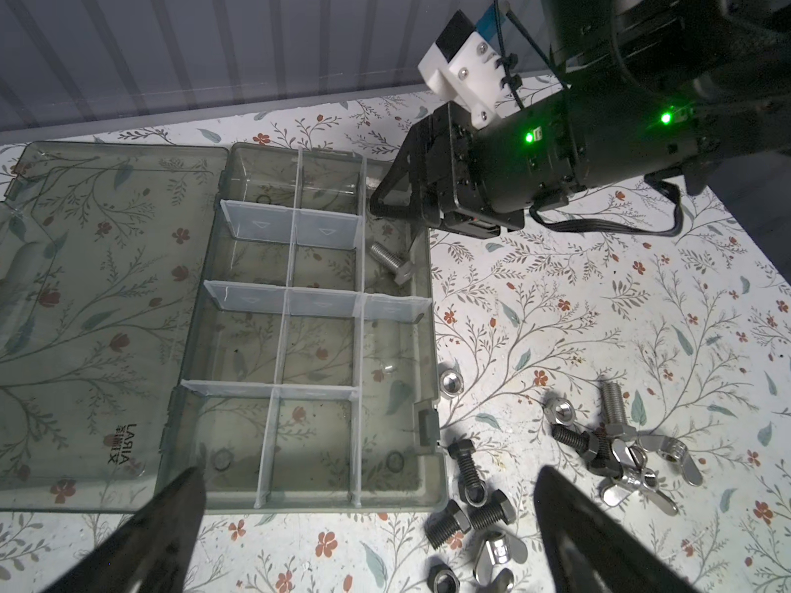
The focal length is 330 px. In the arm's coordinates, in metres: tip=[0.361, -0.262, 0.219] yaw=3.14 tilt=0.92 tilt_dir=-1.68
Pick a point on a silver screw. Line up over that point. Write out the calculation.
Silver screw: pixel (403, 268)
Spot straight below the gripper: (331, 476)
Gap right in the image ≈ 0.065 m
Gap up in the image ≈ 0.178 m
Image right, in the arm's axes = (cos(yaw), sin(yaw)) = (cos(3.14), sin(3.14)) = (-1.000, 0.002)
Image up, in the arm's axes = (-sin(yaw), cos(yaw)) = (-0.002, -1.000)
Move = gap right * image right + gap up * image up = 0.065 * (-1.000, 0.002) + 0.178 * (-0.002, -1.000) = (-0.065, -0.178) m
Target = tip + move = (0.361, -0.262) + (-0.065, -0.178) = (0.296, -0.440) m
Length of the move = sqrt((-0.065)^2 + (-0.178)^2) = 0.189 m
Lined up before moving (within 0.02 m)? 0.189 >= 0.02, so no
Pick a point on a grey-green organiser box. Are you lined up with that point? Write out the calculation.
Grey-green organiser box: pixel (175, 319)
Spot straight below the gripper: (331, 476)
Gap right in the image ≈ -0.147 m
Gap up in the image ≈ 0.120 m
Image right, in the arm's axes = (cos(yaw), sin(yaw)) = (cos(3.14), sin(3.14)) = (-1.000, 0.002)
Image up, in the arm's axes = (-sin(yaw), cos(yaw)) = (-0.002, -1.000)
Move = gap right * image right + gap up * image up = -0.147 * (-1.000, 0.002) + 0.120 * (-0.002, -1.000) = (0.147, -0.120) m
Target = tip + move = (0.361, -0.262) + (0.147, -0.120) = (0.508, -0.382) m
Length of the move = sqrt(0.147^2 + (-0.120)^2) = 0.190 m
Lined up (within 0.02 m)? 0.190 >= 0.02, so no
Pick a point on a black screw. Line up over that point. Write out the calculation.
Black screw: pixel (462, 449)
Spot straight below the gripper: (331, 476)
Gap right in the image ≈ 0.107 m
Gap up in the image ≈ 0.018 m
Image right, in the arm's axes = (cos(yaw), sin(yaw)) = (cos(3.14), sin(3.14)) = (-1.000, 0.002)
Image up, in the arm's axes = (-sin(yaw), cos(yaw)) = (-0.002, -1.000)
Move = gap right * image right + gap up * image up = 0.107 * (-1.000, 0.002) + 0.018 * (-0.002, -1.000) = (-0.107, -0.018) m
Target = tip + move = (0.361, -0.262) + (-0.107, -0.018) = (0.254, -0.280) m
Length of the move = sqrt((-0.107)^2 + (-0.018)^2) = 0.109 m
Lined up before moving (within 0.02 m)? 0.109 >= 0.02, so no
